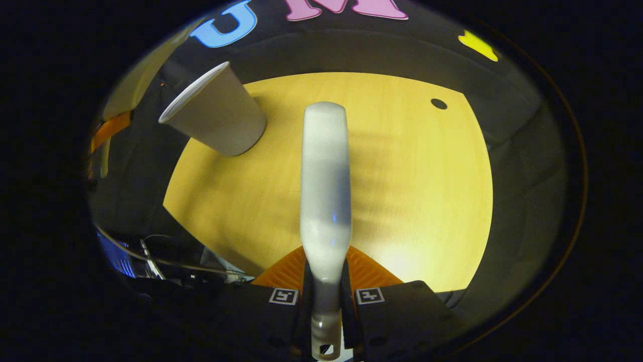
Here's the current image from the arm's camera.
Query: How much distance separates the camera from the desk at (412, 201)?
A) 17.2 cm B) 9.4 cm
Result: A)
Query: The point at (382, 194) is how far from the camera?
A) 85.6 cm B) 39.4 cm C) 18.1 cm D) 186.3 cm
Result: C)
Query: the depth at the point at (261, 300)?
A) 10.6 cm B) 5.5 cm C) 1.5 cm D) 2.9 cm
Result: B)
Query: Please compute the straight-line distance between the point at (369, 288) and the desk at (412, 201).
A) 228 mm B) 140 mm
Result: B)
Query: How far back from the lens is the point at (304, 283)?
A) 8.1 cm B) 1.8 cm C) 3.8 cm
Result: A)
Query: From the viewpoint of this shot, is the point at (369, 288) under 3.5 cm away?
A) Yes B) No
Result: B)
